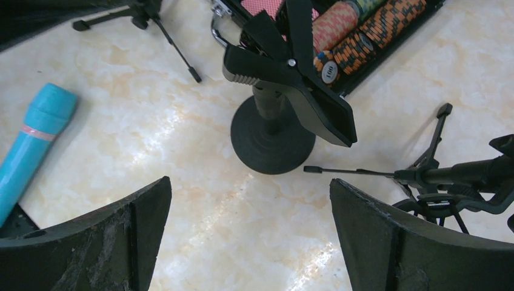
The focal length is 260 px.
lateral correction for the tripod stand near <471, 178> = right
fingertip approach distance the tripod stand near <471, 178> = 20 mm
